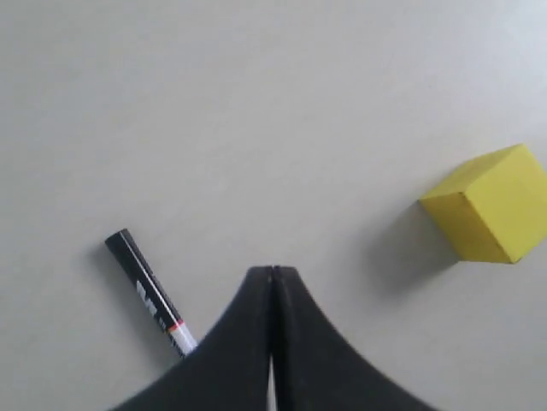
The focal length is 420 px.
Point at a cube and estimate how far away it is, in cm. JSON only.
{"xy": [491, 206], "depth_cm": 28.1}
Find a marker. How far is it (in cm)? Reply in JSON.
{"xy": [149, 295], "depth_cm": 28.5}
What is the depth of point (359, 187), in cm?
33.1
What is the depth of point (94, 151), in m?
0.30
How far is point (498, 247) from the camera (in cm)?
28.2
